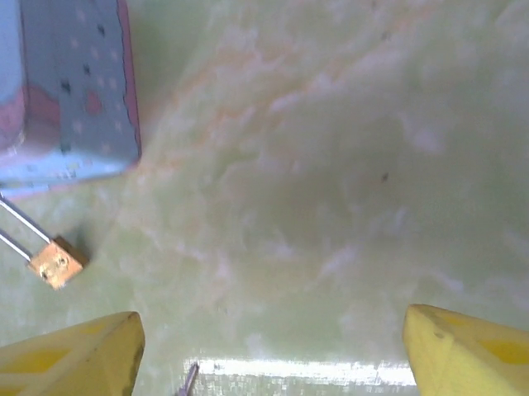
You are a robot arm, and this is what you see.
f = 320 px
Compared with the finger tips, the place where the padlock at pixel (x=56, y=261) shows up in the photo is higher.
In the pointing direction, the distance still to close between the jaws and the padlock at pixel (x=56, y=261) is 9.4 centimetres.
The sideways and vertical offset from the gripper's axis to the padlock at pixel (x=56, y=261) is 13.2 centimetres to the left and 4.7 centimetres down.
